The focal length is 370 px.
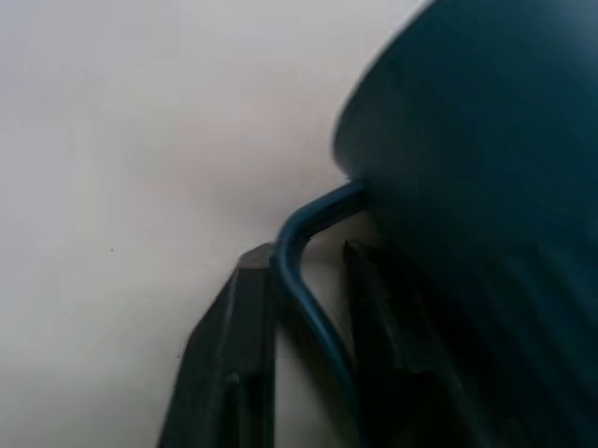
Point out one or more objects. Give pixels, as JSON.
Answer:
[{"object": "mug", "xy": [476, 187]}]

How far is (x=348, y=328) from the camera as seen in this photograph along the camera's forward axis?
85mm

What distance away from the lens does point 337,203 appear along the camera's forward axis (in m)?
0.082

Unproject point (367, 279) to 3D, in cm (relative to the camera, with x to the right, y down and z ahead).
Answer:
(1.4, 1.1, 7.1)

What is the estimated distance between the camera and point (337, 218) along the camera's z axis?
3.37 inches

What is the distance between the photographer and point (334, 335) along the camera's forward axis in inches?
3.05

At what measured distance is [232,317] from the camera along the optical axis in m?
0.065

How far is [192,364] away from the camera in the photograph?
0.060m

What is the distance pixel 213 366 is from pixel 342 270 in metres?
0.042

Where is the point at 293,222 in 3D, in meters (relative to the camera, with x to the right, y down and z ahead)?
(0.000, 0.000, 0.083)

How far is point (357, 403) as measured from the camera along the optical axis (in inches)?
2.85

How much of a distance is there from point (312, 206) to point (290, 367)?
0.122 ft

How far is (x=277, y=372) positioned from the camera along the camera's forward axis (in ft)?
0.274

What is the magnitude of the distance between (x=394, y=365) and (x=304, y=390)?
3.2cm
